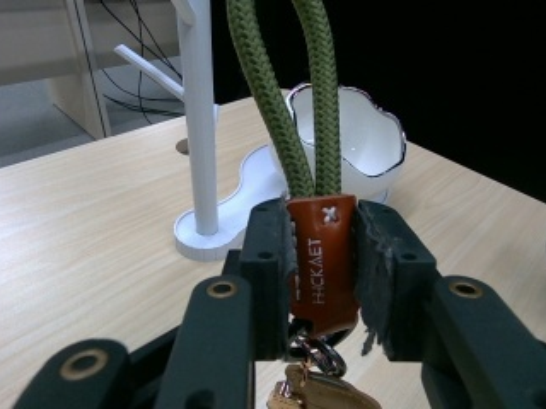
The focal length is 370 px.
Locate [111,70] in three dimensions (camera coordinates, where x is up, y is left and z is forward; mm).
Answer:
(745, 893, 2097)

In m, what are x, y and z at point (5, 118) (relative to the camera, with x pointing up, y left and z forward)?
(0.397, 1.227, 1.758)

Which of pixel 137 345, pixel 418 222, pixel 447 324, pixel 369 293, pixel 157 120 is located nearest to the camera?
pixel 447 324

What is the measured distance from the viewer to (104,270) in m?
0.31

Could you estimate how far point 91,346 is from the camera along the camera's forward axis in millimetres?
62

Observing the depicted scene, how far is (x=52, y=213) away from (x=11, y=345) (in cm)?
14.0

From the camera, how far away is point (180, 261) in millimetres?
320

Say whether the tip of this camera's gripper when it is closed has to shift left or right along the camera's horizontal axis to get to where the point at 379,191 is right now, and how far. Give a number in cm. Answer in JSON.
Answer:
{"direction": "right", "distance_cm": 8.5}

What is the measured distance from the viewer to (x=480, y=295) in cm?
6.7

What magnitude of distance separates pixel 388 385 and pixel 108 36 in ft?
5.31

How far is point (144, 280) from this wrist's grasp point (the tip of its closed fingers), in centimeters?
22.8

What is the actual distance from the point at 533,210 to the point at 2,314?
0.52 meters

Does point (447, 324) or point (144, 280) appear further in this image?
point (144, 280)

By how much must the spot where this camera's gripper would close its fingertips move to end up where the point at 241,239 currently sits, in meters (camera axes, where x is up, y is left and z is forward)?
(-0.024, 0.044, 0.225)

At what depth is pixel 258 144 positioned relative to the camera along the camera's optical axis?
48.9cm

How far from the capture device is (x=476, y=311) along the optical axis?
0.06m

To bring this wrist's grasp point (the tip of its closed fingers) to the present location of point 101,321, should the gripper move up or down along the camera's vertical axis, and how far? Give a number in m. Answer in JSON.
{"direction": "down", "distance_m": 0.076}

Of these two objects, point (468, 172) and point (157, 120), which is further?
point (157, 120)

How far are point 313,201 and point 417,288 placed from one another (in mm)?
35

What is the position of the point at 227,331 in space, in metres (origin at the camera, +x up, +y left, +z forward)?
(-0.021, 0.007, 0.060)

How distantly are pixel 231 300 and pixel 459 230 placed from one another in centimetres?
37.4

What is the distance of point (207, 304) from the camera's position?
0.220ft

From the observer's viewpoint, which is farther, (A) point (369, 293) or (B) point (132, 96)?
(B) point (132, 96)

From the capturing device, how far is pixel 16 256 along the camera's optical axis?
0.31 meters

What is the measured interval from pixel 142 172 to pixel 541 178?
0.73 metres

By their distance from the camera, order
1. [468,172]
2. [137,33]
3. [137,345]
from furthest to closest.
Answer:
[137,33], [468,172], [137,345]

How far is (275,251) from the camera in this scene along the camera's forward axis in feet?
0.26
